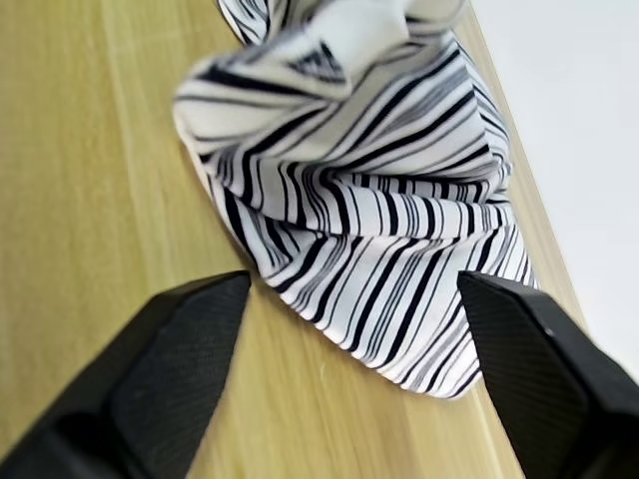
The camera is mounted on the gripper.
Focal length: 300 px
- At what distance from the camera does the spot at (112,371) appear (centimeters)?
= 5.0
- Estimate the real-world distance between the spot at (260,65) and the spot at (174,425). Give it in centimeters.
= 8.6
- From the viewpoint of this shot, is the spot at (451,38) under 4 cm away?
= no
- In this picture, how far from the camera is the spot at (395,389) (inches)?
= 6.1
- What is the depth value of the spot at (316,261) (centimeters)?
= 12.6
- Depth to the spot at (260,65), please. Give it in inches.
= 3.1
